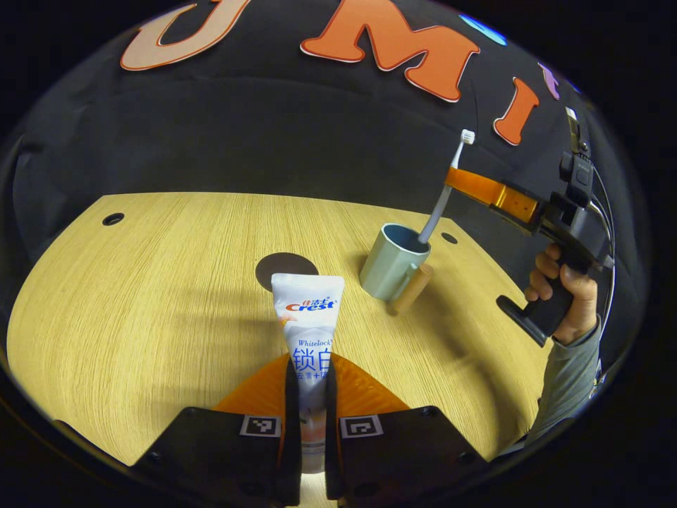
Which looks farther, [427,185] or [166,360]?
[427,185]

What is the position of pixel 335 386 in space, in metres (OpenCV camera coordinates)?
(0.001, 0.073, 0.093)

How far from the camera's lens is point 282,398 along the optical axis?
0.078 metres

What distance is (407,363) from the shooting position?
0.285 metres

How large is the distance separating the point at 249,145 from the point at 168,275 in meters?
0.414

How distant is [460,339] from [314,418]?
371mm

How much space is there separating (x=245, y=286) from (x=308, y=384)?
0.848 ft

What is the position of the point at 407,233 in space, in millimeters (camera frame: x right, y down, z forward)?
(118, -40, 372)

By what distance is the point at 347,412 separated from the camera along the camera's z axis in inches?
2.80

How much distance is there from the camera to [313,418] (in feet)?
0.257

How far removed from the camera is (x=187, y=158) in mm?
456

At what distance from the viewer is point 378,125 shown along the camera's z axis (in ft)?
1.674

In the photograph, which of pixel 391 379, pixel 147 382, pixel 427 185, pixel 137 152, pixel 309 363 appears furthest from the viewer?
pixel 427 185

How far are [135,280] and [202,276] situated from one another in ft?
0.392

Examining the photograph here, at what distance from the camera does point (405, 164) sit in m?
0.597

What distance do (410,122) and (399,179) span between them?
0.675 feet

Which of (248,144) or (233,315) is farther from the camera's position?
(248,144)

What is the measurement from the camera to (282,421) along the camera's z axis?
2.33 inches

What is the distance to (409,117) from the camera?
1.621ft

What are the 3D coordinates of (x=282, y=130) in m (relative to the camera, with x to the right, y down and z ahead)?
(-0.129, -0.355, 0.475)

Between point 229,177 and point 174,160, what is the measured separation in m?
0.179

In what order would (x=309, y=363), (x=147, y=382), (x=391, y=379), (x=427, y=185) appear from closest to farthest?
(x=309, y=363)
(x=147, y=382)
(x=391, y=379)
(x=427, y=185)

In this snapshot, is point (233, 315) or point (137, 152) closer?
point (233, 315)
